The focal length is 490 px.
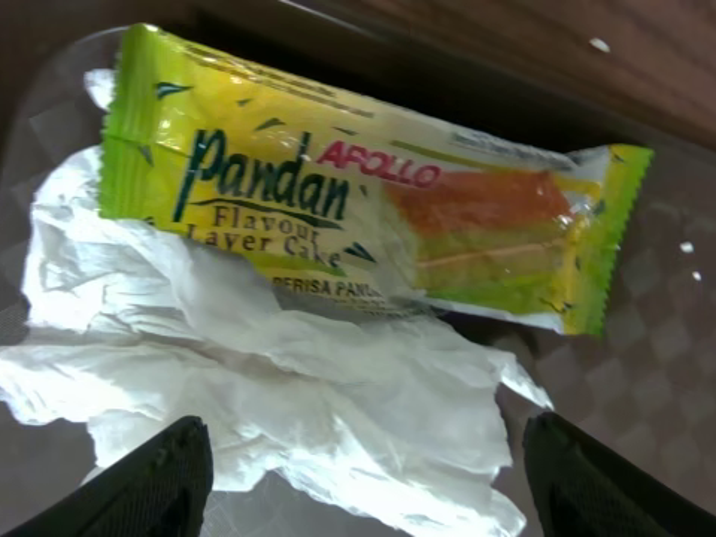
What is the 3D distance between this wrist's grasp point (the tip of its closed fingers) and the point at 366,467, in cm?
2.3

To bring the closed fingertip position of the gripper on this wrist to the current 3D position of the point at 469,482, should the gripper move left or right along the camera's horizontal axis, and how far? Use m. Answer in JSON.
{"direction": "right", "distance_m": 0.028}

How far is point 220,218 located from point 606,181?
10.2 centimetres

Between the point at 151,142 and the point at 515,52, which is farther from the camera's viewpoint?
the point at 515,52

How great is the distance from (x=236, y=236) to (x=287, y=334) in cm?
2.7

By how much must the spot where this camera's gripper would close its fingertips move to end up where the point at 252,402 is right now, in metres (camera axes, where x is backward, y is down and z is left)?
(-0.016, -0.003, 0.024)

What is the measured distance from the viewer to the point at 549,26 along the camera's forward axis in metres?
0.14

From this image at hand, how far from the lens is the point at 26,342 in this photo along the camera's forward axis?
115 mm

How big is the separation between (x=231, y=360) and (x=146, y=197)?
0.04 metres

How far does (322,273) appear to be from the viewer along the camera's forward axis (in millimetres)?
125

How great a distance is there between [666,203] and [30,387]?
0.593 ft

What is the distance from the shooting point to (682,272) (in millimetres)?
151

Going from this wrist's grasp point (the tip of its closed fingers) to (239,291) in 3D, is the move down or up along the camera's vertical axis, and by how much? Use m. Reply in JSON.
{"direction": "up", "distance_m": 0.028}

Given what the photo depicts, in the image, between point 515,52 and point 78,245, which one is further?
point 515,52

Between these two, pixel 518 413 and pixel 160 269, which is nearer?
pixel 160 269

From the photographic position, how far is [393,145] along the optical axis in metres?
0.12

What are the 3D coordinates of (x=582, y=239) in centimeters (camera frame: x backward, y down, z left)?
(-13.3, -0.8, -6.2)

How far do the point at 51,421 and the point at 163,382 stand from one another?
0.132 feet

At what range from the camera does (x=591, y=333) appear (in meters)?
0.13

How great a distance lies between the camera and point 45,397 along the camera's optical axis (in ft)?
0.37

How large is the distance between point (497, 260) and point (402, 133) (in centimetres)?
4.3

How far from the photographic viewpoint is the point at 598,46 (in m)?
0.14

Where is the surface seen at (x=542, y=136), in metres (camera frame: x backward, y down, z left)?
(-0.142, -0.039, -0.055)

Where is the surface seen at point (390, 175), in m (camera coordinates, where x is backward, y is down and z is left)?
(-0.127, -0.024, -0.008)

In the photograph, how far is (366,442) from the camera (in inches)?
4.45
